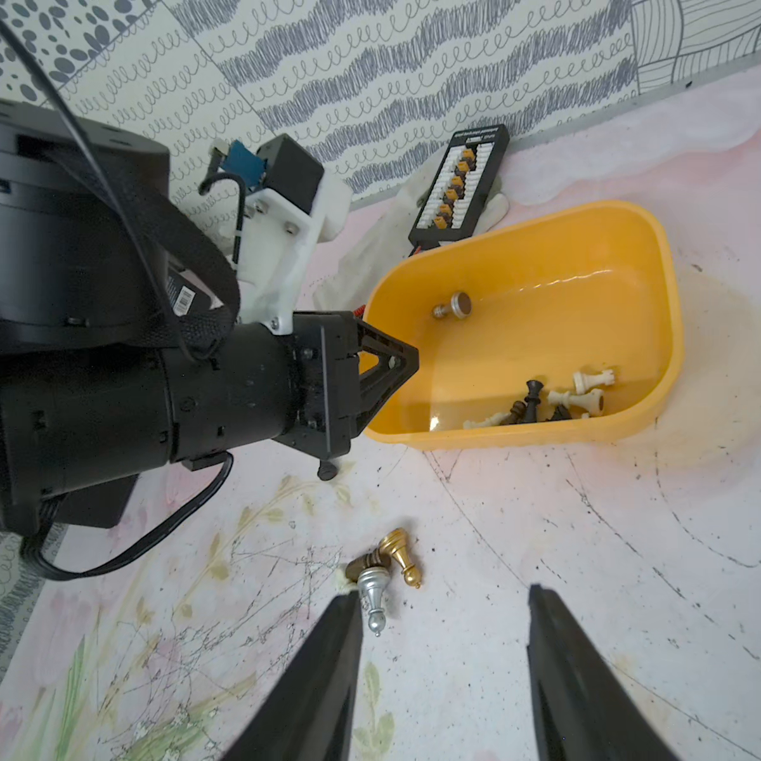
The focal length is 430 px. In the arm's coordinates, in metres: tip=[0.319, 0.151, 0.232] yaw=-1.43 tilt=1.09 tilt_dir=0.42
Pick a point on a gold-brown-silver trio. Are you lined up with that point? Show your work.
Gold-brown-silver trio: at (384, 571)
Where the gripper would land if it went straight down: (599, 643)
Gap right in the picture ~ -0.150 m
Gap up in the picture ~ 0.045 m
Picture right, in the arm's axes = (cos(yaw), sin(yaw)) = (cos(-1.43), sin(-1.43)) = (0.140, -0.990)
Picture up, in the arm's axes = (-sin(yaw), cos(yaw)) = (0.990, 0.140)
Move = gap right * picture right + gap up * picture up = -0.150 * (0.140, -0.990) + 0.045 * (0.990, 0.140) = (0.024, 0.155) m
Goal = tip + move = (0.319, 0.151) + (0.024, 0.155) = (0.343, 0.306) m
Distance to move = sqrt(0.024**2 + 0.155**2) = 0.157 m
Lined up (within 0.02 m)? 0.157 >= 0.02, so no
